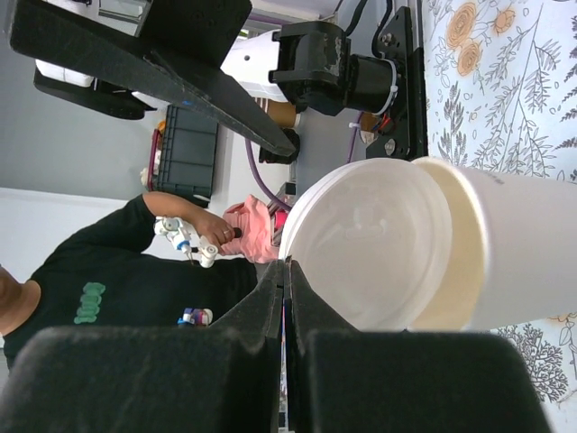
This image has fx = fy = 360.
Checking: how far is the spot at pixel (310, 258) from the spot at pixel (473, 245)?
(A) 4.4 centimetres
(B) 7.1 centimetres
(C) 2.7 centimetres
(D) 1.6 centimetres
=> (B) 7.1 centimetres
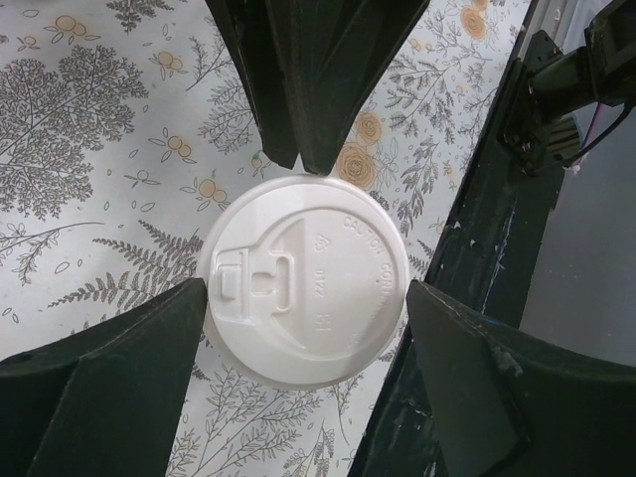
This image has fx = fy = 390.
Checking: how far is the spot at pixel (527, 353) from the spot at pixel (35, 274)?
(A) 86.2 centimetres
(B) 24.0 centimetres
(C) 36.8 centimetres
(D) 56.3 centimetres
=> (B) 24.0 centimetres
